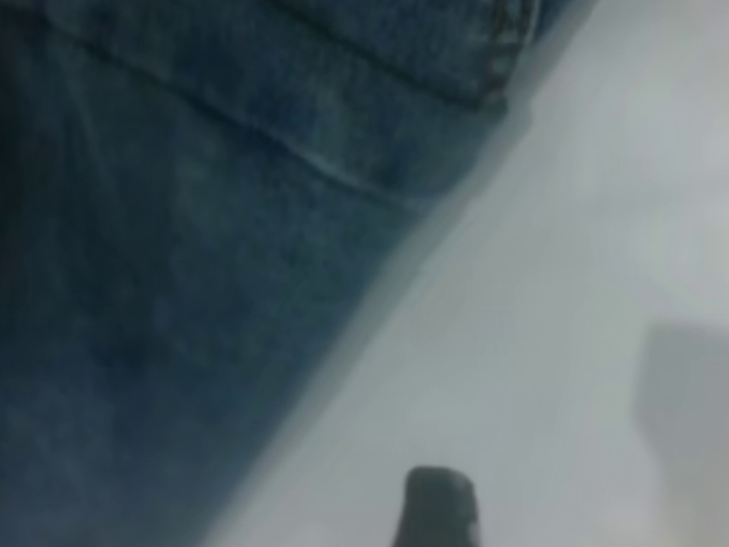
Question: nearer the camera? point 710,59 or point 318,530
1: point 318,530 2: point 710,59
Answer: 2

Question: Could you tell me how far apart point 407,310 and point 517,351 really are?
1: 1.6in 2: 4.1in 3: 2.6in 4: 1.0in
Answer: 4

Question: camera to point 432,408 distance pls
1: 5.6in 2: 9.0in
Answer: 2

Question: How far from the camera would you say point 517,351 is?
1: 8.7in 2: 13.3in
Answer: 1

Question: Checking: how far is point 407,310 from my camera right now?
1: 38.1in 2: 9.0in 3: 18.6in 4: 4.4in
Answer: 2

